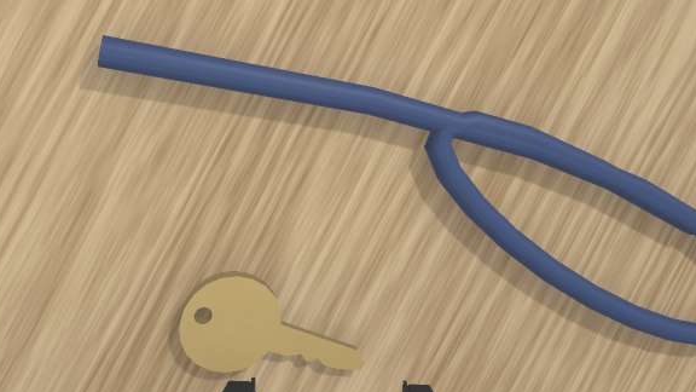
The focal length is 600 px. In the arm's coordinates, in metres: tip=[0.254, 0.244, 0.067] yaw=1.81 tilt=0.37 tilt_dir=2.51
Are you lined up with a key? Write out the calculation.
Key: at (249, 328)
Where the gripper would land: (313, 372)
Error right in the picture ≈ -0.016 m
Error up in the picture ≈ 0.015 m
Picture right, in the arm's axes = (cos(yaw), sin(yaw)) = (cos(1.81), sin(1.81)) = (-0.237, 0.972)
Picture up, in the arm's axes = (-sin(yaw), cos(yaw)) = (-0.972, -0.237)
Move = error right × picture right + error up × picture up = -0.016 × (-0.237, 0.972) + 0.015 × (-0.972, -0.237) = (-0.011, -0.019) m
Goal = tip + move = (0.254, 0.244) + (-0.011, -0.019) = (0.243, 0.225) m
Distance to move = √((-0.011)² + (-0.019)²) = 0.022 m
Lined up (within 0.02 m)? 0.022 ≥ 0.02, so no
